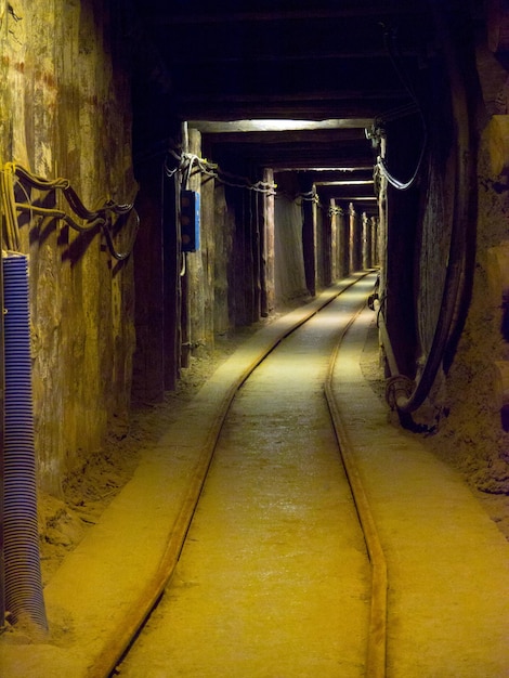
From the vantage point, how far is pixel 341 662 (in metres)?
4.05

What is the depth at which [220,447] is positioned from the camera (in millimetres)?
8625

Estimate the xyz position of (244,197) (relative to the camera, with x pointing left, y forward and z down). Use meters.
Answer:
(0.21, 18.86, -2.87)

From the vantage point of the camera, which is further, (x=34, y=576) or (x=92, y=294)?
(x=92, y=294)

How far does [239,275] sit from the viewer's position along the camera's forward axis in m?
19.2

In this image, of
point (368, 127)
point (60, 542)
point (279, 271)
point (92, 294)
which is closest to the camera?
point (60, 542)

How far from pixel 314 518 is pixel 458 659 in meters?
2.38

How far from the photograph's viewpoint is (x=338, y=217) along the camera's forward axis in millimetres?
38906

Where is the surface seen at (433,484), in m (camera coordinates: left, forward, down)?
(-1.37, 7.13, 1.12)

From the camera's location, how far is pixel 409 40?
366 inches

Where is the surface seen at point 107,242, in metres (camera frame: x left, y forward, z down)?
(1.18, 7.49, -0.78)

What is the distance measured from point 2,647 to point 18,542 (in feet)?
1.55

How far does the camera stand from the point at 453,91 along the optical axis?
24.4ft

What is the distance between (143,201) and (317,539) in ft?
18.8

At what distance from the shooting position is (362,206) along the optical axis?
148 ft

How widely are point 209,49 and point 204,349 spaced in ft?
19.1

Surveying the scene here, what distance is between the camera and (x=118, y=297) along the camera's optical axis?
8.02 metres

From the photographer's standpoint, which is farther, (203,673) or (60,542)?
(60,542)

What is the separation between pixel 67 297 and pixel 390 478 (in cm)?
292

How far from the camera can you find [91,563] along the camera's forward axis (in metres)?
5.39

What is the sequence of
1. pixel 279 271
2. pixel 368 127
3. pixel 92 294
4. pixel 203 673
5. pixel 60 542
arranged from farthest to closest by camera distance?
pixel 279 271 > pixel 368 127 > pixel 92 294 > pixel 60 542 > pixel 203 673

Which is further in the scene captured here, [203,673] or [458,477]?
[458,477]

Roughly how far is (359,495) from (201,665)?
2.88m
